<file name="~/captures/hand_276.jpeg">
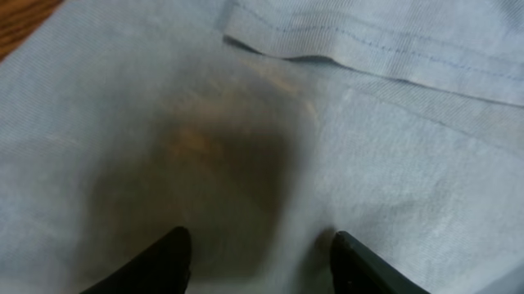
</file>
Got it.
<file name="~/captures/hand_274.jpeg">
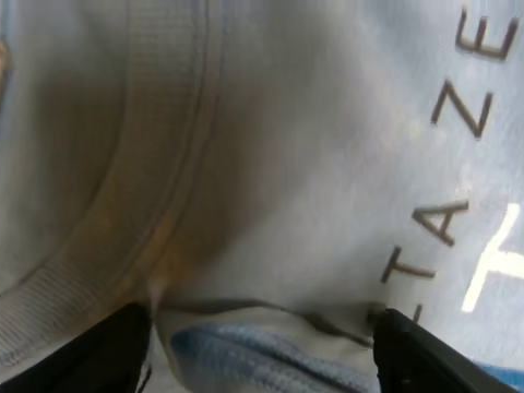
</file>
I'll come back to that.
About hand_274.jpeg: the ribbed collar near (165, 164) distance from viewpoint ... 9 cm.
